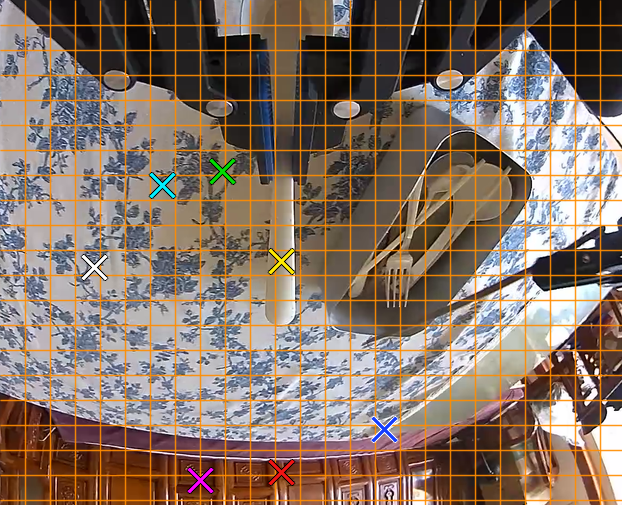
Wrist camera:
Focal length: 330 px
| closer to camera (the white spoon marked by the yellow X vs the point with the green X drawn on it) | the white spoon marked by the yellow X |
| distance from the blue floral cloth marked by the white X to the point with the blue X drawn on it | 0.734 m |
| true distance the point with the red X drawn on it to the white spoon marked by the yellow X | 1.355 m |
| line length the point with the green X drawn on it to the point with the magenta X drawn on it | 1.236 m |
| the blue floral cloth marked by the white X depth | 0.267 m |
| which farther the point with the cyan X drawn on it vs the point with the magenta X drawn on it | the point with the magenta X drawn on it |
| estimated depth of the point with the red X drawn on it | 1.143 m |
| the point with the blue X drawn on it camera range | 0.719 m |
